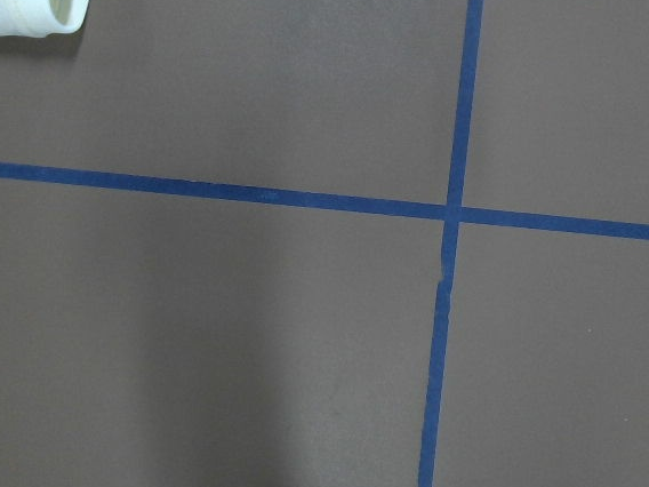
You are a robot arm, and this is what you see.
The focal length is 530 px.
From pixel (307, 361), how far is pixel (590, 12)? (in inches) Return JSON. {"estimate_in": 11.5}
Say how far pixel (8, 42) is from pixel (514, 277). (in inches) Return JSON. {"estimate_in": 14.2}
In this picture, how far from the camera is pixel (514, 277)? (in inches) Return JSON. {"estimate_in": 13.5}
Please report the distance between the lens and pixel (374, 348). (in inches) Return JSON. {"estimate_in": 13.6}
Looking at this photo, what's the depth of pixel (307, 361)? (in inches) Return JSON. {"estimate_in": 13.6}
Estimate how far from the lens pixel (543, 420) is. (in inches) Return JSON. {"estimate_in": 13.7}
how far is pixel (374, 348) from pixel (543, 420) in real life
(in inches) Return JSON. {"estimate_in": 4.8}
Pixel (216, 256): more than 30 inches from the lens or not? Return JSON. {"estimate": false}
